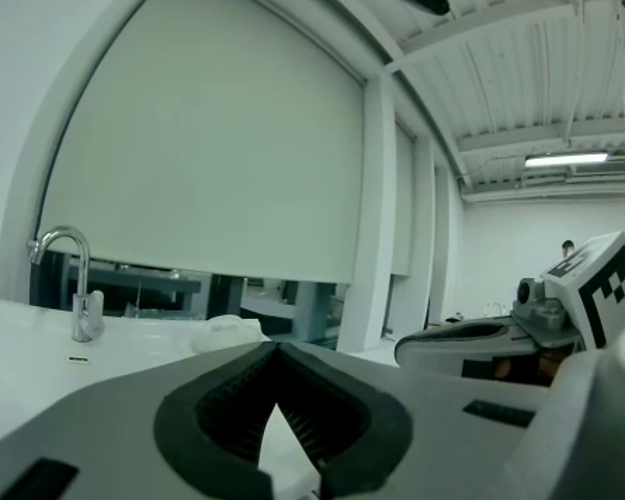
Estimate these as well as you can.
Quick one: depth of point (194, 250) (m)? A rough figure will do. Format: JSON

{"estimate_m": 0.7}

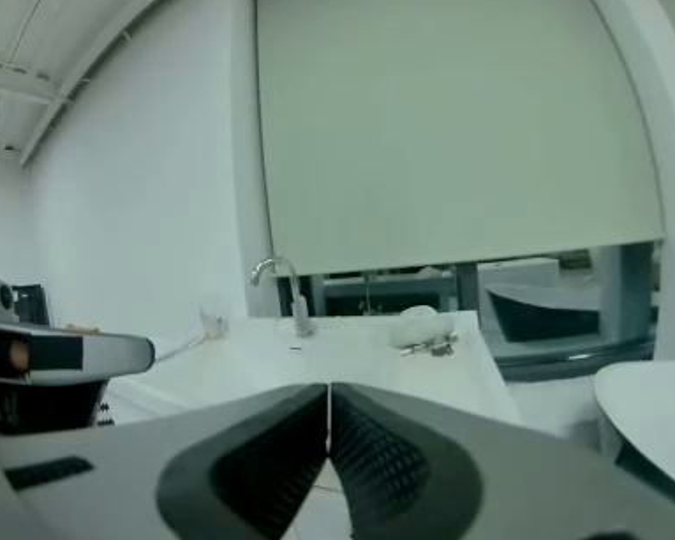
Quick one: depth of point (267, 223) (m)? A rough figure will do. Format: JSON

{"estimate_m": 1.1}

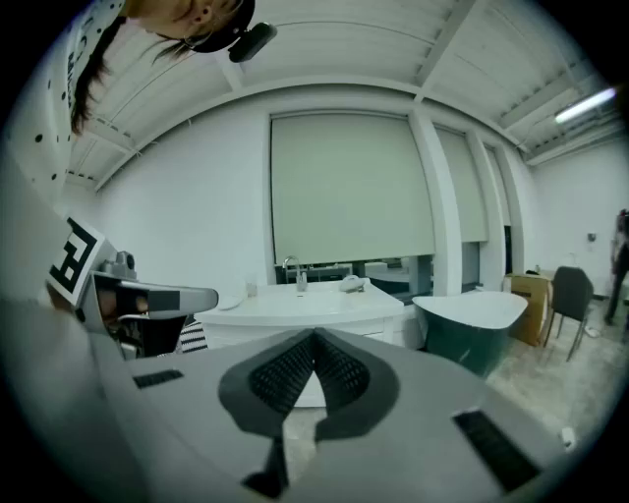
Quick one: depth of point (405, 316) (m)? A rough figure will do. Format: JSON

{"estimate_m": 1.1}

